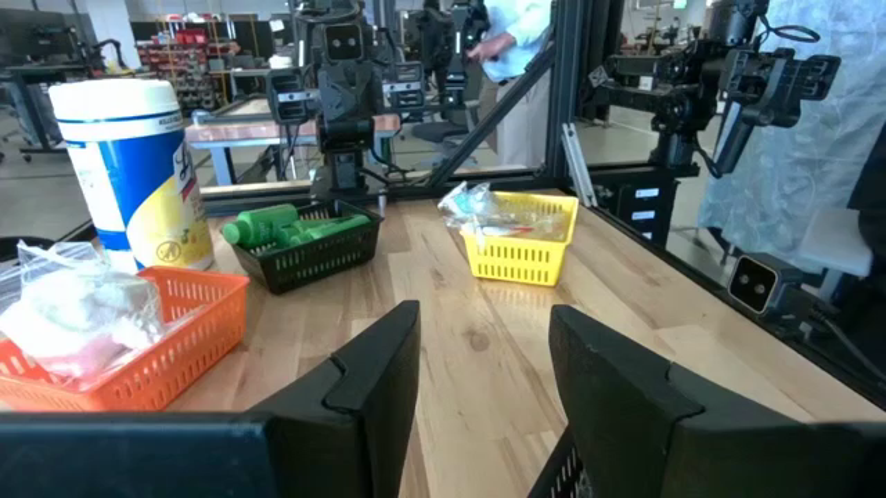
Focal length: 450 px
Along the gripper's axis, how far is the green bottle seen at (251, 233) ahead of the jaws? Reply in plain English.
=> Along the tool axis, the green bottle seen at (251, 233) sits beyond the tool tip by 13.8 inches.
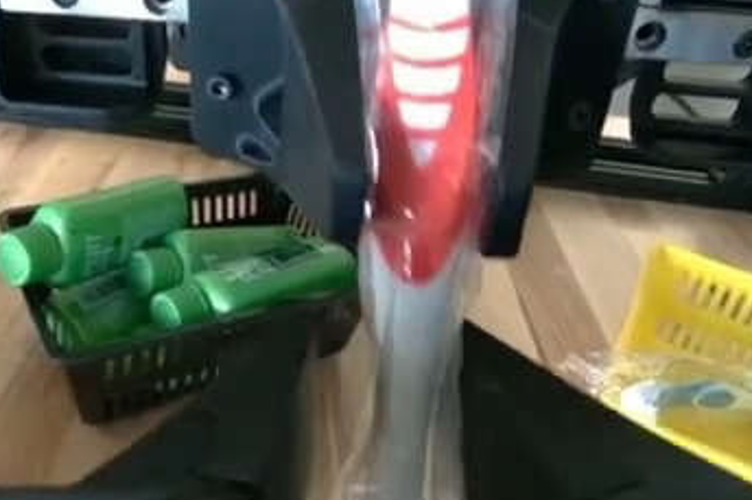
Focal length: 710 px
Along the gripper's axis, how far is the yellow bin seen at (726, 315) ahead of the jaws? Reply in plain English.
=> Along the tool axis, the yellow bin seen at (726, 315) sits beyond the tool tip by 9.2 inches.
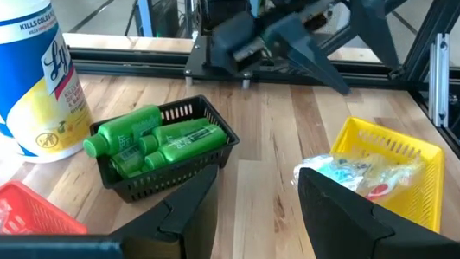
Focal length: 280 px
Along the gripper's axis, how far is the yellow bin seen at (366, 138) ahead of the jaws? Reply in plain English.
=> Along the tool axis, the yellow bin seen at (366, 138) sits beyond the tool tip by 9.7 inches.
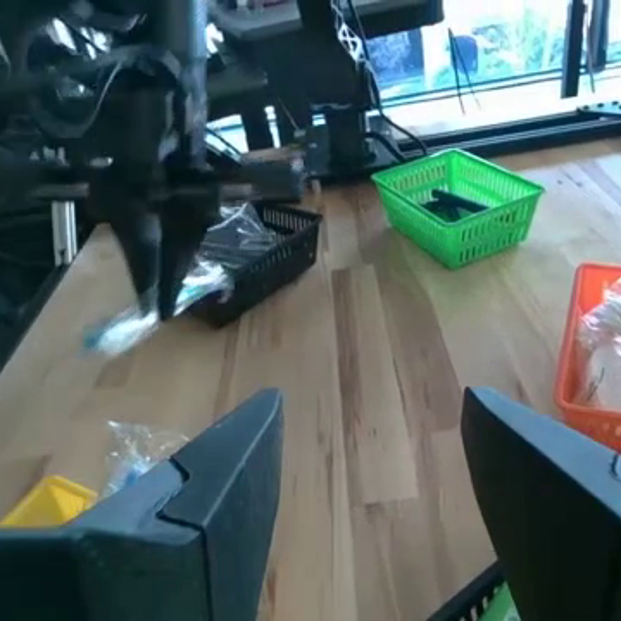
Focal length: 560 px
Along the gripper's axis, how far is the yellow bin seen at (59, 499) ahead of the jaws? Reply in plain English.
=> Along the tool axis, the yellow bin seen at (59, 499) sits beyond the tool tip by 6.3 inches.
